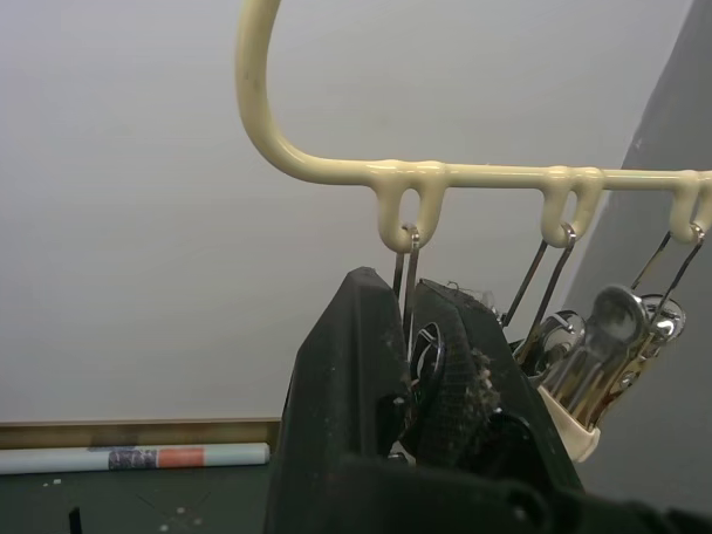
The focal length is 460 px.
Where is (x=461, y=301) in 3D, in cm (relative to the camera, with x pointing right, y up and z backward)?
(1.9, -0.6, -8.4)

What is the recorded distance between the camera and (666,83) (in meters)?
0.772

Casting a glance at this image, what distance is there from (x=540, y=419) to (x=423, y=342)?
0.024m

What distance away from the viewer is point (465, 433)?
0.066 meters

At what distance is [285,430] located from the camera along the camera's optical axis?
6.7cm

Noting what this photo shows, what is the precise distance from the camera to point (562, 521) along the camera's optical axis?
0.166 feet

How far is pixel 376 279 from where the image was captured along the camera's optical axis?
0.081 metres

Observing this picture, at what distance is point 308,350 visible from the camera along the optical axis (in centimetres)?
7.3

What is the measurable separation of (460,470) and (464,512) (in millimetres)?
17

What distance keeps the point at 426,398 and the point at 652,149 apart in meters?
0.939

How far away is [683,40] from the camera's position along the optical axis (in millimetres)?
732

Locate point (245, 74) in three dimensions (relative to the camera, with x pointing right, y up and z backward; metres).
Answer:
(-0.021, 0.037, -0.088)

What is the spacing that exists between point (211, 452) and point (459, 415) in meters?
0.984

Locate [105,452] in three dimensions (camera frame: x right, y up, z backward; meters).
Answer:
(-0.485, -0.360, -0.883)

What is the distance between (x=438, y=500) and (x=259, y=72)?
3.12 inches

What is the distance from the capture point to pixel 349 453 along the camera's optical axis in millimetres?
62

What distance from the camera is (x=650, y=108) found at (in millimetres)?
806
